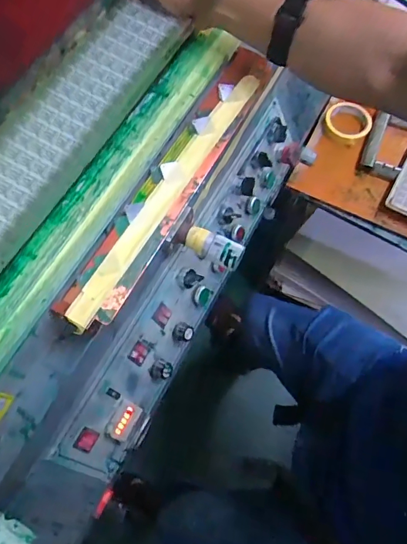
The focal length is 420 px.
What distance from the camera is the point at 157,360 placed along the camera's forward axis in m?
0.573

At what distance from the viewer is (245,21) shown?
1.501 feet

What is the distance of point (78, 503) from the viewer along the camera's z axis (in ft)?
1.695

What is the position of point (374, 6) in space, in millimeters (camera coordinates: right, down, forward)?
(160, -249, 392)

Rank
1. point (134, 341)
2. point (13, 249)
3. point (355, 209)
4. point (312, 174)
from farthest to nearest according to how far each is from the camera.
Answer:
point (312, 174)
point (355, 209)
point (134, 341)
point (13, 249)

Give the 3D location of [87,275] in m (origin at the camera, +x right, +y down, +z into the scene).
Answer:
(-0.114, 0.003, 0.409)

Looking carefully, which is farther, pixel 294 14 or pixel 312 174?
pixel 312 174

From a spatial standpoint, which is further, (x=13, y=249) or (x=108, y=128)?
(x=108, y=128)

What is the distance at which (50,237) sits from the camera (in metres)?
0.412

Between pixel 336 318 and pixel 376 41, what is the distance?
41.9 cm

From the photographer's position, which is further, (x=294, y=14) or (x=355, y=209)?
(x=355, y=209)

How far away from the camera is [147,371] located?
563 millimetres

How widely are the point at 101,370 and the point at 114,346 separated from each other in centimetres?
3.2

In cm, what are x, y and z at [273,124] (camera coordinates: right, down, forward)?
(11.2, -23.5, 67.0)

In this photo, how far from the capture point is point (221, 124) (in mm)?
491

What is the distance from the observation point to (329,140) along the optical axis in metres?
0.863

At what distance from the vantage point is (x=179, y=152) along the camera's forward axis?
467 mm

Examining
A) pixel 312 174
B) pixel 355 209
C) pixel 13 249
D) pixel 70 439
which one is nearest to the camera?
pixel 13 249

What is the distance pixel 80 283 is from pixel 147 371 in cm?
20.4

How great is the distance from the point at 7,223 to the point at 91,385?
213 mm

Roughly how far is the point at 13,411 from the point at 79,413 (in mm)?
92

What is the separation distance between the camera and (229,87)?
19.59 inches

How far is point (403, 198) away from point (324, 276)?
1.526ft
